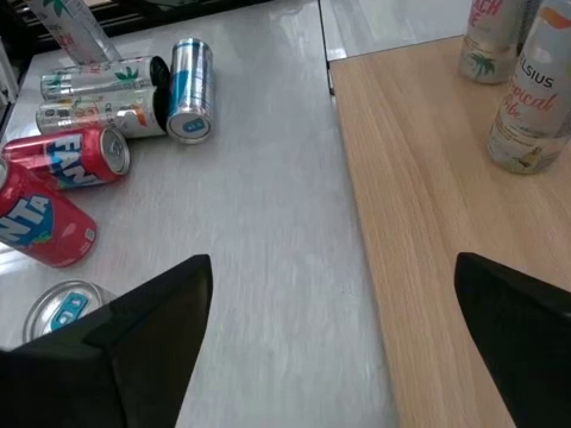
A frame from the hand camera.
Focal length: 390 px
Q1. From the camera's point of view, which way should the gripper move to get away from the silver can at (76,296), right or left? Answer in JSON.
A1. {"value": "right"}

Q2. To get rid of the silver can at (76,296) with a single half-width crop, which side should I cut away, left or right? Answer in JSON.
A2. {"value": "left"}

